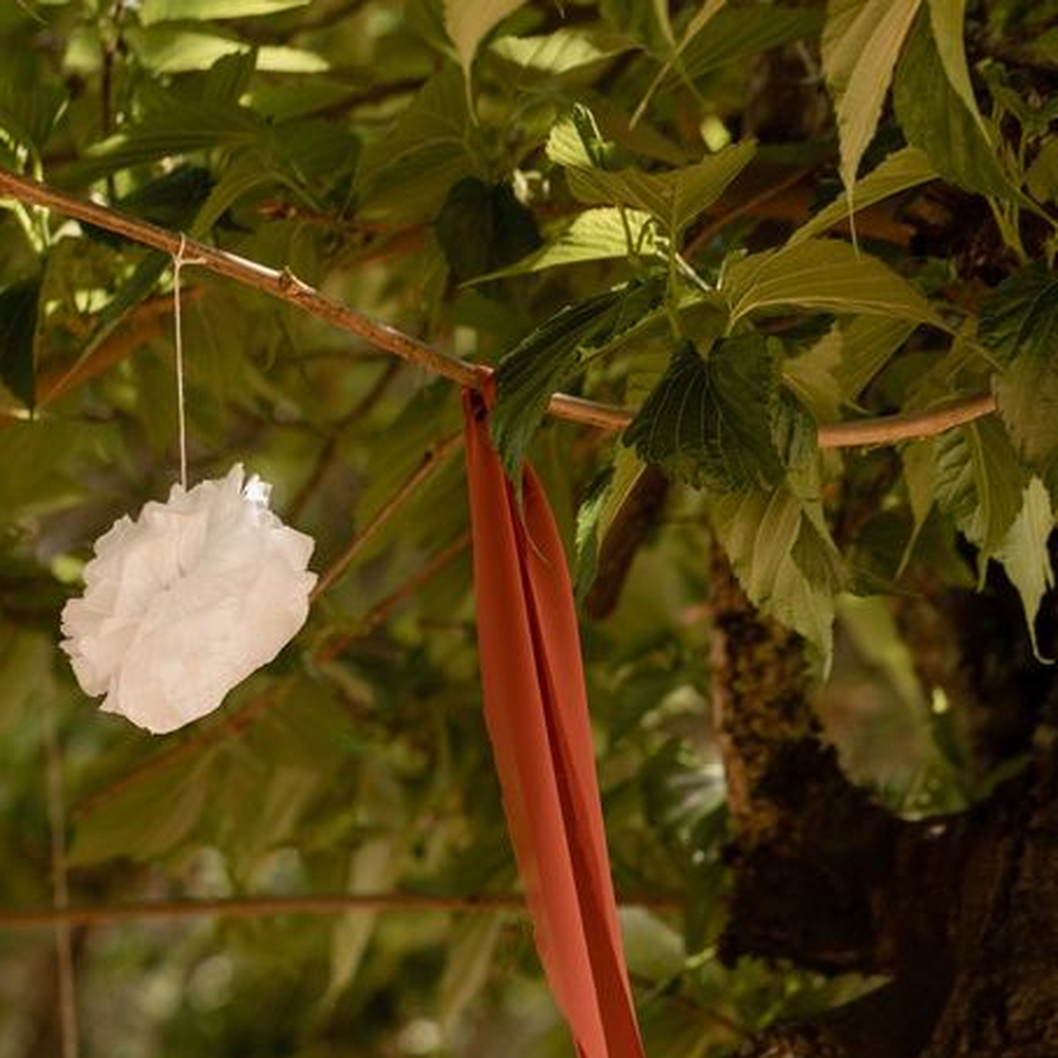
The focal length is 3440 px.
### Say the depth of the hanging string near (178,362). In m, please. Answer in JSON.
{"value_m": 1.54}

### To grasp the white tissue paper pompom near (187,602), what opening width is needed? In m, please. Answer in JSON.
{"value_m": 0.11}

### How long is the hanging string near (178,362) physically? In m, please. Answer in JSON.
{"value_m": 0.11}

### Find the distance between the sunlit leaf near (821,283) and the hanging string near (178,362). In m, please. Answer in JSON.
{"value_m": 0.29}

